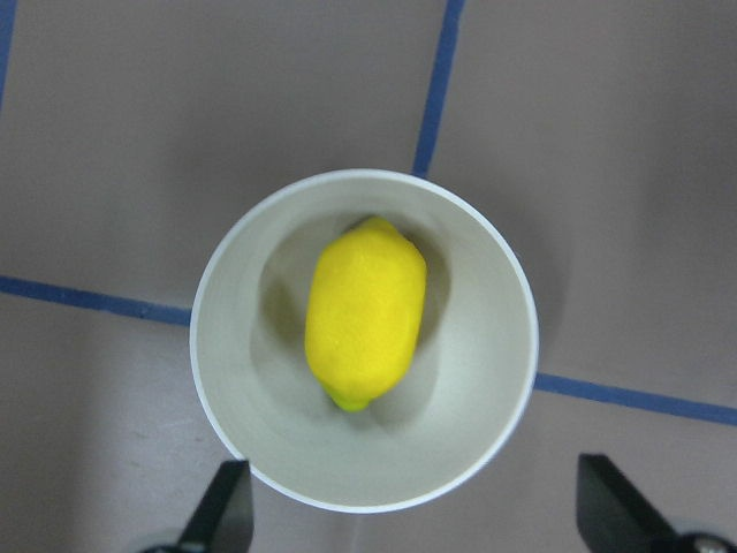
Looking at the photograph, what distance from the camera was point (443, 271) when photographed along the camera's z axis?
11.09 inches

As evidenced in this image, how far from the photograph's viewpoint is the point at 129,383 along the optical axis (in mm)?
307

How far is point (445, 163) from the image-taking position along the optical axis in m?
0.294

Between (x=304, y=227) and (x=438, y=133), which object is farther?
(x=438, y=133)

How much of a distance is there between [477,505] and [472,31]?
0.865ft

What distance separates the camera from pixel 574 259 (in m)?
0.296

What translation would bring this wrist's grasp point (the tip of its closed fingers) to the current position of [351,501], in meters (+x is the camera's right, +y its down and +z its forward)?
(-0.021, 0.045, 0.084)

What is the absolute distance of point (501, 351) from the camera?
25.0 centimetres

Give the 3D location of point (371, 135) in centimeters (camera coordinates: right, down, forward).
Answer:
(0.0, -7.8, 29.4)

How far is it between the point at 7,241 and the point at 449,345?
0.840 feet

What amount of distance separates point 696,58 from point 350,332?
0.774 feet

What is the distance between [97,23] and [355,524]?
0.318 meters

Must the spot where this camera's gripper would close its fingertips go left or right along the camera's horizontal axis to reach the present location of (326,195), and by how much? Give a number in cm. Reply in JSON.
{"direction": "left", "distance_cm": 3.2}

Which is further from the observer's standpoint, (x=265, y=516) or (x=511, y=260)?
(x=265, y=516)

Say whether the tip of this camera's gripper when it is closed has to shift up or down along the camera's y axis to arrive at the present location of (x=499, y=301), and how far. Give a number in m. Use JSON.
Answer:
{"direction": "up", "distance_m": 0.046}

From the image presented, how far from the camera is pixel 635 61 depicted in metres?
0.287

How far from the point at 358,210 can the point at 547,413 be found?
0.513 feet

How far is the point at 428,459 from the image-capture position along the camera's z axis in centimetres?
25.6

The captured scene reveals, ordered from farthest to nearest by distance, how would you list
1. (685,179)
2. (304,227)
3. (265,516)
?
(265,516) > (685,179) > (304,227)

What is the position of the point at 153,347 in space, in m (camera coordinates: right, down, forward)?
(-0.124, 0.040, 0.306)

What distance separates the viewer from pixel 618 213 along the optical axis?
293 millimetres

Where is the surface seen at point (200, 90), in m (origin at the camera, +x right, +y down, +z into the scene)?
(-0.094, -0.102, 0.295)

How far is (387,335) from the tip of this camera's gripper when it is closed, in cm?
9.4

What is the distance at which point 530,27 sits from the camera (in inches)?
11.31

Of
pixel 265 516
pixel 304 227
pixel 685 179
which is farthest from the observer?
pixel 265 516

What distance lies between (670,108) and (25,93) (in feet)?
1.165

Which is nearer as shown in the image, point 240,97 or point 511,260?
point 511,260
